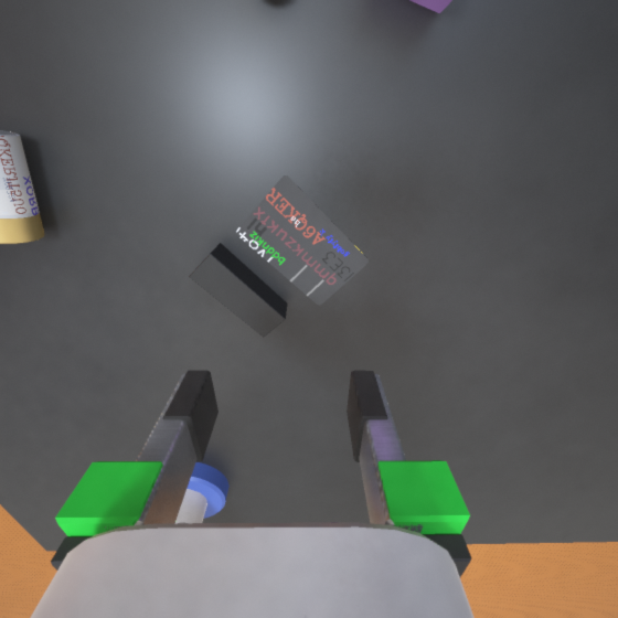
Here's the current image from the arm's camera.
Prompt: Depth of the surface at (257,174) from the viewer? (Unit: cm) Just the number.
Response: 19

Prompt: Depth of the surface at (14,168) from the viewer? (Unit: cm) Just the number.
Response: 17

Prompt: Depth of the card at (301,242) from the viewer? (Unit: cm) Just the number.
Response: 21

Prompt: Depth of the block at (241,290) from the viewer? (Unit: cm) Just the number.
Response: 20

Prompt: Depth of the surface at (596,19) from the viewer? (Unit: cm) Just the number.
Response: 15

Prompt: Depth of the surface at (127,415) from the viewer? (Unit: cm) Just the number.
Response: 30

